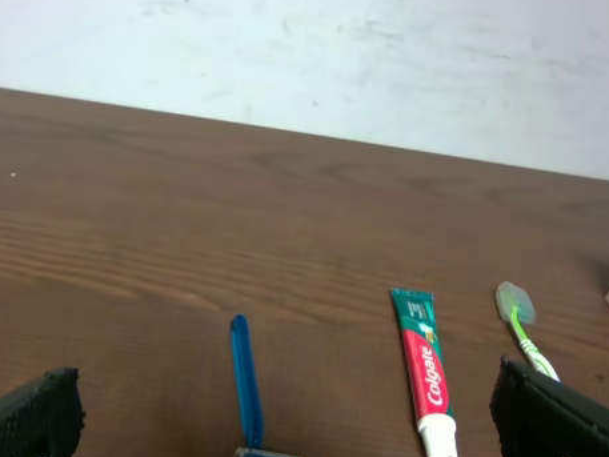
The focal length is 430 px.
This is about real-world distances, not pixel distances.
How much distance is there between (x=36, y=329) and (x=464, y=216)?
1.389 ft

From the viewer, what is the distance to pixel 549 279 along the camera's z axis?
1.385 feet

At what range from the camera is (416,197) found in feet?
1.662

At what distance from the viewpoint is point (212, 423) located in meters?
0.246

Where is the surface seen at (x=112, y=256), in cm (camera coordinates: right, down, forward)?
(-15.6, 2.3, 34.2)

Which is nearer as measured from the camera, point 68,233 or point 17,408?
point 17,408

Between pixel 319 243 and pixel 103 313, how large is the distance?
196 millimetres

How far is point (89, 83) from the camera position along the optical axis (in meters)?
0.559

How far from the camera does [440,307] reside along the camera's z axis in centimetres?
36.3

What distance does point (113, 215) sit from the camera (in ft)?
1.266

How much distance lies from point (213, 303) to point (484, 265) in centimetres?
26.0

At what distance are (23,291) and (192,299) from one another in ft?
0.395

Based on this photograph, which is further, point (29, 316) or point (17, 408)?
point (29, 316)

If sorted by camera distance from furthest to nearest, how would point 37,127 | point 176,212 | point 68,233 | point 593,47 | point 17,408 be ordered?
point 593,47 > point 37,127 > point 176,212 > point 68,233 > point 17,408

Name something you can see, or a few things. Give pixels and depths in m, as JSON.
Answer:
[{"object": "blue razor", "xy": [243, 373], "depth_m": 0.274}]

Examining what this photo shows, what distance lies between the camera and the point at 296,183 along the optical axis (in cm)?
48.6

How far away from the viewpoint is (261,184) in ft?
1.554

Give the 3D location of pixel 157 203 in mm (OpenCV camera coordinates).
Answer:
(-143, -25, 413)
